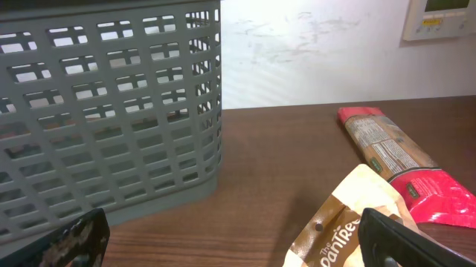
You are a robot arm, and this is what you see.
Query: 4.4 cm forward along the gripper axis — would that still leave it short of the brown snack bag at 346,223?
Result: yes
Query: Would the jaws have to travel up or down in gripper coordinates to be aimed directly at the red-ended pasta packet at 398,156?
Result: down
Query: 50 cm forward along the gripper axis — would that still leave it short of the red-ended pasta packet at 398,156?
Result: no
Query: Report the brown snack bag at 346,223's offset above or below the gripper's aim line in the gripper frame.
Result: down 9 cm
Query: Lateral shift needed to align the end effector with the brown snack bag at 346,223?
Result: right 10 cm
